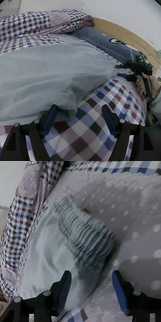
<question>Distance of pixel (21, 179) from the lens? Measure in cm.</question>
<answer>Approximately 58.7 centimeters.</answer>
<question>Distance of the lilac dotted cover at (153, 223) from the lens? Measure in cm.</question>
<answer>Approximately 10.1 centimeters.</answer>
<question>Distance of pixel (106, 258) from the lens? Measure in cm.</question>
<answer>Approximately 14.2 centimeters.</answer>
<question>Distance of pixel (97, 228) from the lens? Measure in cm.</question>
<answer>Approximately 12.7 centimeters.</answer>
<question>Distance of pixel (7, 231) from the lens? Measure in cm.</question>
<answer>Approximately 73.0 centimeters.</answer>
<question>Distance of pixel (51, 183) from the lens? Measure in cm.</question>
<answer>Approximately 61.2 centimeters.</answer>
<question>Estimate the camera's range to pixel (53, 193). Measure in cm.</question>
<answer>Estimated at 57.0 centimeters.</answer>
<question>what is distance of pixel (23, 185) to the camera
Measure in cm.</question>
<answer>Looks like 57.5 centimeters.</answer>
